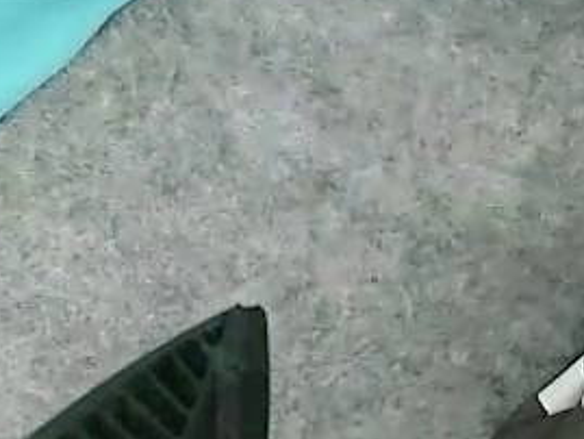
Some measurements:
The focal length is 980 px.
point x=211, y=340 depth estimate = 0.126 m
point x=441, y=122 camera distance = 0.239 m
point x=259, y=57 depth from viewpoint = 0.235 m
